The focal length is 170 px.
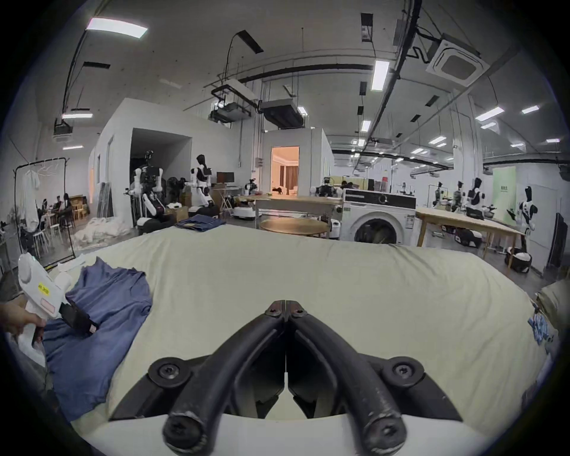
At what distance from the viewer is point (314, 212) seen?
146.9cm

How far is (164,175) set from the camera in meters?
4.558

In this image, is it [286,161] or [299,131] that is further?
[286,161]

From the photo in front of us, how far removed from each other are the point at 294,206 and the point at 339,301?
46.69 inches

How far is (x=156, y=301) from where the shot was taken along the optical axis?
308 millimetres

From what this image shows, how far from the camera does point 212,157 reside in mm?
4923

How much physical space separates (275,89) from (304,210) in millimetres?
7035

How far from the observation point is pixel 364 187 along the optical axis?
6776 mm

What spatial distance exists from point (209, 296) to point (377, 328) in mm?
391

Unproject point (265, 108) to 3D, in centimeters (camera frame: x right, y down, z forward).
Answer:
(-60.3, -372.3, 440.7)

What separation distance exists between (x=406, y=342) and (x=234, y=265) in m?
0.525

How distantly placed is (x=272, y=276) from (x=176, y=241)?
1.744ft

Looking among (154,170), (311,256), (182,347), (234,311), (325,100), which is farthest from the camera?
(325,100)

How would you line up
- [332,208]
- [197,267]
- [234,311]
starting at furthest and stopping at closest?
[332,208] → [197,267] → [234,311]

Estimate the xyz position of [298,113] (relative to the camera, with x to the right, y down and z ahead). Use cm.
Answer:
(45.9, -394.7, 495.5)

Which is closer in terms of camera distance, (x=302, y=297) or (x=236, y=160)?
(x=302, y=297)

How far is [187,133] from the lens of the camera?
12.535 ft

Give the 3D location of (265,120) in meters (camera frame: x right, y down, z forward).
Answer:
(-0.788, -4.461, 6.062)

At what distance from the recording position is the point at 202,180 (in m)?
3.435

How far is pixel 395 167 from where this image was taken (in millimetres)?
6696

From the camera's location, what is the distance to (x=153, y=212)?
7.254 feet

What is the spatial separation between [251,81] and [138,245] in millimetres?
7005

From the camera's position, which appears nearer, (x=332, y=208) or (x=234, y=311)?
(x=234, y=311)
